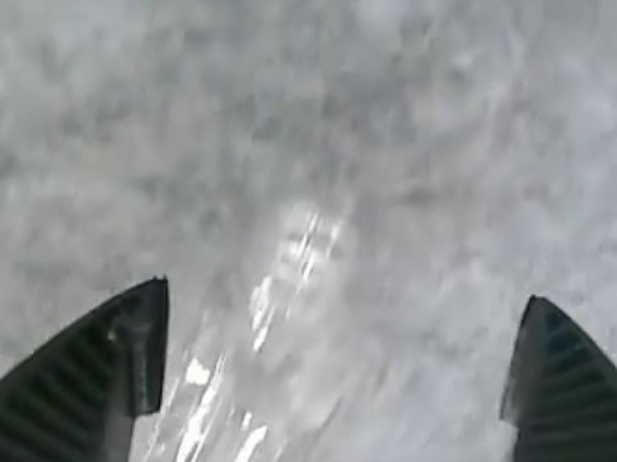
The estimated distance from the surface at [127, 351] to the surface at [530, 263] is 9.8 cm.
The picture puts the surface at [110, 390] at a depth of 11.0 cm.
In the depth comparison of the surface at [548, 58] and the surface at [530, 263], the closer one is the surface at [548, 58].
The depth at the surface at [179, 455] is 22.8 cm.
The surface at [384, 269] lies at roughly 18.6 cm from the camera.
